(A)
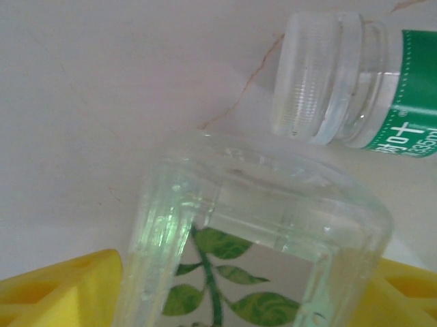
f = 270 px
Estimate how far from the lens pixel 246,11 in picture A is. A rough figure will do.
10 cm.

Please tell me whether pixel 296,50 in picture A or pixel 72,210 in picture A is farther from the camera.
Pixel 72,210 in picture A.

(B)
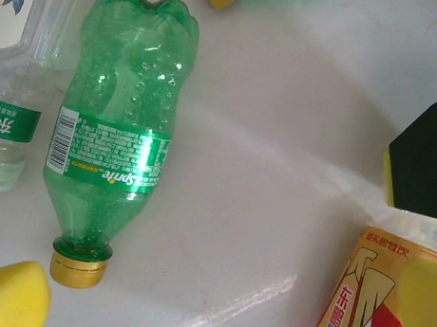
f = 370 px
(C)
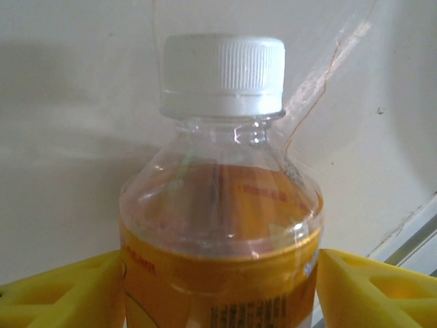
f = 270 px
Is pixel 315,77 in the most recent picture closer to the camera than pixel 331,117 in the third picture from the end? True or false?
False.

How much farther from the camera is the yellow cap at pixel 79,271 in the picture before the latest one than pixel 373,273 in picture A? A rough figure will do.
13 cm.

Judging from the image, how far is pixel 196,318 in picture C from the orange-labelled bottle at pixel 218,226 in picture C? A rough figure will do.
2 cm.

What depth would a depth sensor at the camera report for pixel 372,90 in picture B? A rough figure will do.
25 cm.

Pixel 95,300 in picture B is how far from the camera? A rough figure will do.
23 cm.

